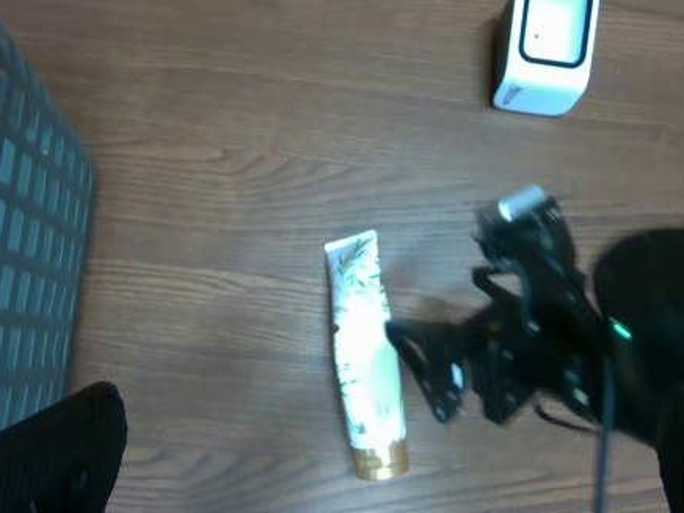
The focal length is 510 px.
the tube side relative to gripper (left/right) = left
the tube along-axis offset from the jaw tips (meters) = 0.284
